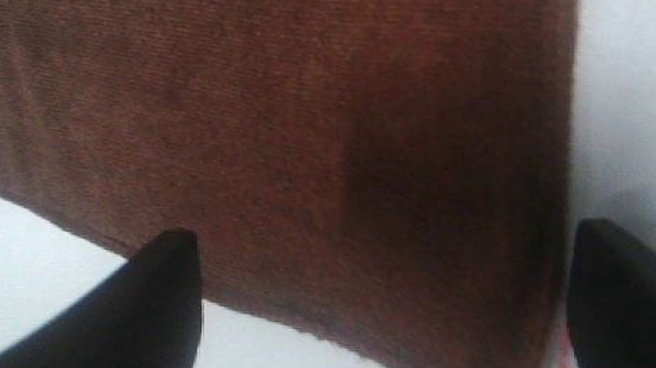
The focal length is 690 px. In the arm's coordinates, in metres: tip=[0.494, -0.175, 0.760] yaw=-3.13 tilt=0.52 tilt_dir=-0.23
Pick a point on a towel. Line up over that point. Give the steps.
Towel: pixel (259, 38)
Where the gripper would land: (421, 241)
Error right in the picture ≈ -0.037 m
Error up in the picture ≈ 0.036 m
Picture right, in the arm's axes = (cos(yaw), sin(yaw)) = (cos(-3.13), sin(-3.13)) = (-1.000, -0.012)
Picture up, in the arm's axes = (-sin(yaw), cos(yaw)) = (0.012, -1.000)
Move = error right × picture right + error up × picture up = -0.037 × (-1.000, -0.012) + 0.036 × (0.012, -1.000) = (0.037, -0.036) m
Goal = tip + move = (0.494, -0.175) + (0.037, -0.036) = (0.531, -0.211) m
Distance to move = √(0.037² + (-0.036)²) = 0.052 m
Lined up before the move (within 0.02 m)? 0.052 ≥ 0.02, so no
